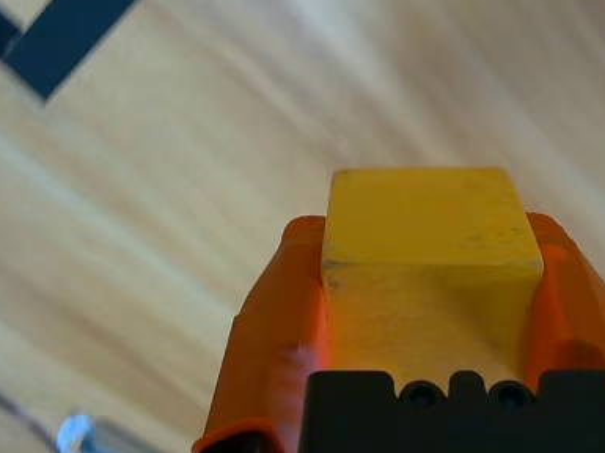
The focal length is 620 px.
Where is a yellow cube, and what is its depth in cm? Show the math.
Position in the image: (431, 260)
Edge pixels: (322, 279), (539, 279)
Size in pixels = 539 - 322 = 217 px
Physical size: about 4.2 cm
Distance = focal length * physical size / size in pixels = 620 * 4.2 / 217 = 12.0 cm
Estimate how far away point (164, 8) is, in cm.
20.4
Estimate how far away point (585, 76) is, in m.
0.210
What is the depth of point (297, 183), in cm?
24.0
